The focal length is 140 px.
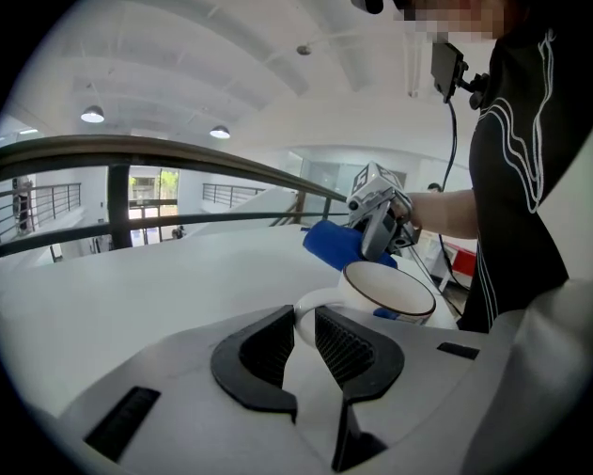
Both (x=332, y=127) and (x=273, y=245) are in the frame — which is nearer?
(x=273, y=245)

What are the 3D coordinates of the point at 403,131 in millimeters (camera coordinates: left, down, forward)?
(-2102, -2113, 1987)

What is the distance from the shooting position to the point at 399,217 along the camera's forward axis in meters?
0.202

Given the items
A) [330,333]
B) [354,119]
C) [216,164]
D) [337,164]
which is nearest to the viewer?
[330,333]

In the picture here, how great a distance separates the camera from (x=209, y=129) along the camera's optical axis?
4116 millimetres

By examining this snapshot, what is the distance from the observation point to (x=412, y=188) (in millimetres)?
3021

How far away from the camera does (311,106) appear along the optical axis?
111.22 inches

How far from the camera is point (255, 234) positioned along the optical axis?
45.9 centimetres

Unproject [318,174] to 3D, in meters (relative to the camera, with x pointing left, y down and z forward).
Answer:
(-0.761, -2.249, 4.774)

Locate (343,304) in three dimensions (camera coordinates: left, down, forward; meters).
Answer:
(-0.037, 0.052, 0.102)

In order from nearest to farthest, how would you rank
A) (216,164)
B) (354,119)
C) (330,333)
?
1. (330,333)
2. (216,164)
3. (354,119)

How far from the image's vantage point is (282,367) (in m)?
0.081

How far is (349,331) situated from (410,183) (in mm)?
4547

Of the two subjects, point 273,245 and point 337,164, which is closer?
point 273,245

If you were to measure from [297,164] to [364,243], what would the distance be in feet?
15.613

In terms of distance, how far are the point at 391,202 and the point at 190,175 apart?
6657 millimetres

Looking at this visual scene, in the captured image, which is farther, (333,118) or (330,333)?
(333,118)

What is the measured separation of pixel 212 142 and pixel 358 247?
21.782ft

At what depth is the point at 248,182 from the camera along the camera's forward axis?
4.550 m

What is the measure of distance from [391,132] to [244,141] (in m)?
4.288

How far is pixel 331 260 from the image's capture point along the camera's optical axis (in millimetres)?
165

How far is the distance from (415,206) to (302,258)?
0.910 feet

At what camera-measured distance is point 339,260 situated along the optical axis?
16.2 centimetres
